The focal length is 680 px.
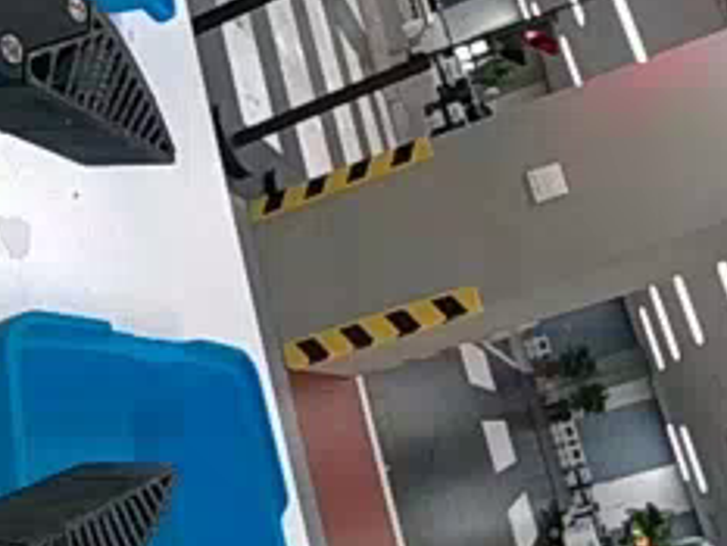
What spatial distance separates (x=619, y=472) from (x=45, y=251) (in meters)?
11.462

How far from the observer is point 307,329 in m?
2.642

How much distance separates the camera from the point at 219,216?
73.1cm

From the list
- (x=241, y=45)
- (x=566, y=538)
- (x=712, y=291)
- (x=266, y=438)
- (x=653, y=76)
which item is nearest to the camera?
(x=266, y=438)

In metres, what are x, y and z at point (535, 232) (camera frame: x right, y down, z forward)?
(0.623, -0.146, 2.429)

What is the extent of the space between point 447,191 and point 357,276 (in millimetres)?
471

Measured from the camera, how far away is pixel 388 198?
265.3 cm

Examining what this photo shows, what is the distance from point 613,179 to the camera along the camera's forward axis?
7.810 feet

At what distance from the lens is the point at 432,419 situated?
480.6 cm

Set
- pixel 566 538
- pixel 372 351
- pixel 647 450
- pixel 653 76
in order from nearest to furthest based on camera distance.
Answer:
pixel 653 76, pixel 372 351, pixel 566 538, pixel 647 450

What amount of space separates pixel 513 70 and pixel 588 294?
22.060ft

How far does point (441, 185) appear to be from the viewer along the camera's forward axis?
2.593 meters

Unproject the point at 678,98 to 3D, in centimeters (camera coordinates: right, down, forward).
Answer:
(112.3, -62.2, 236.9)

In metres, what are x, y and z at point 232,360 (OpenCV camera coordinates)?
(-0.093, 0.063, 0.490)

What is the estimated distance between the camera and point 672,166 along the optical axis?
232.1 cm

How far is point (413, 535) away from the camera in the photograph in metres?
3.523

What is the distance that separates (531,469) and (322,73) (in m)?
6.787

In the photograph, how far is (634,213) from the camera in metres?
2.327

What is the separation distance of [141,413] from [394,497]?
3.198m

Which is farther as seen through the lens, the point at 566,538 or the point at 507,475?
the point at 566,538

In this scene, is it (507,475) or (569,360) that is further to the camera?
(569,360)

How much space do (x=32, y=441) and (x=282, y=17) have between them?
440.4 cm

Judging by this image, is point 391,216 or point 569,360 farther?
point 569,360
